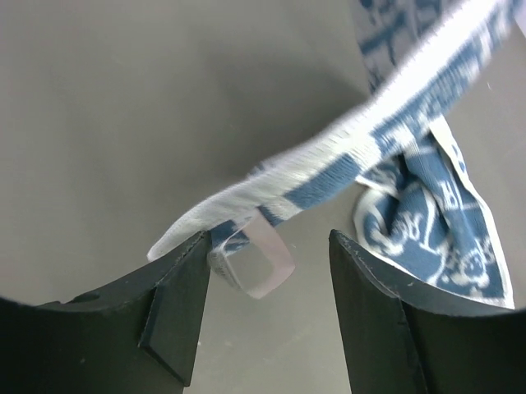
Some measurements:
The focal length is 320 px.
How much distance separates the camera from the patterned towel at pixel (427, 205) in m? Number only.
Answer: 0.261
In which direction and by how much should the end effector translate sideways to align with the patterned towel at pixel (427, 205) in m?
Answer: right by 0.129
